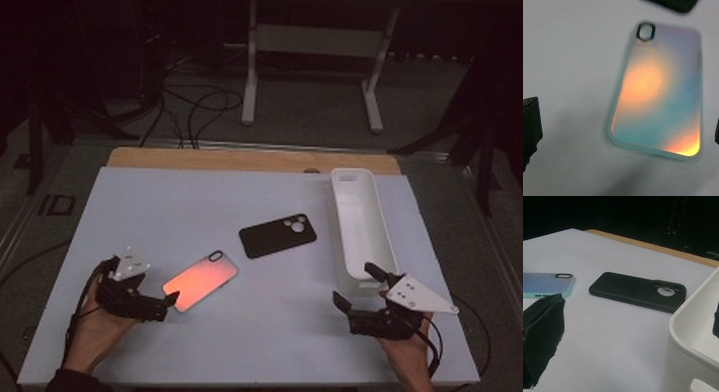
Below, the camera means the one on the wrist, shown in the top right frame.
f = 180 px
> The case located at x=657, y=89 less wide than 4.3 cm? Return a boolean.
False
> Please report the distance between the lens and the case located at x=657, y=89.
Roughly 17.3 cm
